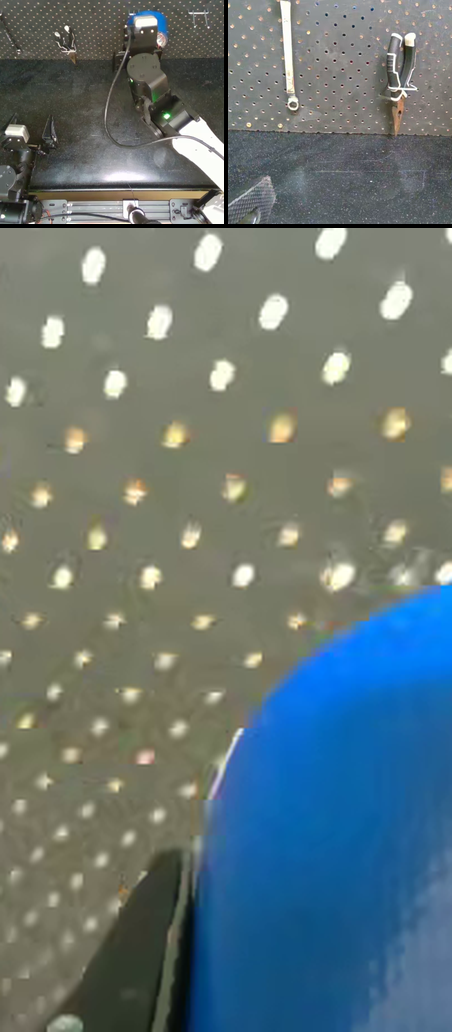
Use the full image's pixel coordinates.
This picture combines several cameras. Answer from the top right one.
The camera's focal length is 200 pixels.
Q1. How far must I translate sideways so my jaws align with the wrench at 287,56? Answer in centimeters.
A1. Approximately 13.2 cm to the left.

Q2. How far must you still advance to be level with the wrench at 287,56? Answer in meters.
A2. Approx. 0.226 m.

